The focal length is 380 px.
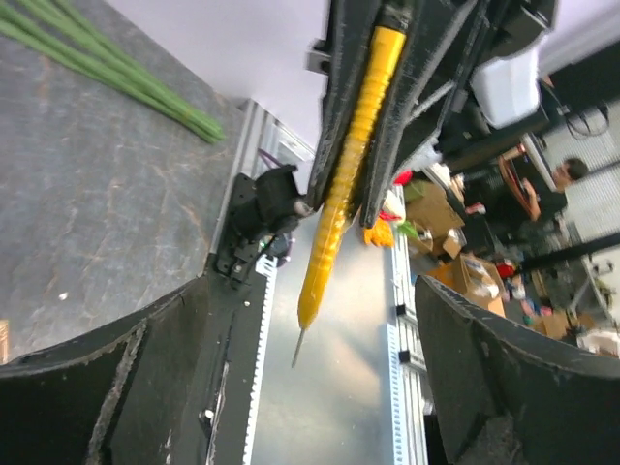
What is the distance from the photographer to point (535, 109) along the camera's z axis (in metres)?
0.456

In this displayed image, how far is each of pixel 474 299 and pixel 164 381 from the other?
8.403 feet

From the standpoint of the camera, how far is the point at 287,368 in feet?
1.953

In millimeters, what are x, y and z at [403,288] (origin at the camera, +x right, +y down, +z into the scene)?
(225, 142, 981)

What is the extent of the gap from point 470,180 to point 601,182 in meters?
1.122

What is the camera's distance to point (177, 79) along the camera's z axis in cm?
65.0

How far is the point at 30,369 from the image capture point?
0.060 meters

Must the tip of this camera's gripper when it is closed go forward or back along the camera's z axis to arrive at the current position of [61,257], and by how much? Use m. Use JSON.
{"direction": "forward", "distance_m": 0.264}

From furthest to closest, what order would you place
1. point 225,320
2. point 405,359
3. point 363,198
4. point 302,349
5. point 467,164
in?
point 405,359
point 302,349
point 225,320
point 467,164
point 363,198

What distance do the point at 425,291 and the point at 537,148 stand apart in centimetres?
101.3

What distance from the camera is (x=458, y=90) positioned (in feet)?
0.558

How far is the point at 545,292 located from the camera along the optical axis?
13.936ft

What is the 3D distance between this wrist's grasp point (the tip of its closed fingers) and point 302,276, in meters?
0.561

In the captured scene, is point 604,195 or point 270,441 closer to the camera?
point 270,441

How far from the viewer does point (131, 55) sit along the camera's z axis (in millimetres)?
592

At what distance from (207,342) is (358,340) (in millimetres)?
350

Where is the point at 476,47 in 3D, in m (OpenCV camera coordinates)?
(0.068, -0.078, 0.159)

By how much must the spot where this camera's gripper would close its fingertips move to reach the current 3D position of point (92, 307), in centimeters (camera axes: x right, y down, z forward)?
(-24.6, 6.3, 27.0)

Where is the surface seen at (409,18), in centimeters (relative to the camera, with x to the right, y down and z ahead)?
(3.2, -7.3, 12.8)

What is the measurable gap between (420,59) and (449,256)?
11.023ft

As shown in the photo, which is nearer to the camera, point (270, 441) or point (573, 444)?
point (573, 444)

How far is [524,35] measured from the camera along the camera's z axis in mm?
241

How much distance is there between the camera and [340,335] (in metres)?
0.726

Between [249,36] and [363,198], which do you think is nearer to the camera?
[363,198]

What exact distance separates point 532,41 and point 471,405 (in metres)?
0.249

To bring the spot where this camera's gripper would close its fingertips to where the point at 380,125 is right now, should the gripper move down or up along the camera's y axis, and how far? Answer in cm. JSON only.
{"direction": "up", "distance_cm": 5.6}

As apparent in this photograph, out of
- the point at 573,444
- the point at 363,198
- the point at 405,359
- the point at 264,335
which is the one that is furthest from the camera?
the point at 405,359
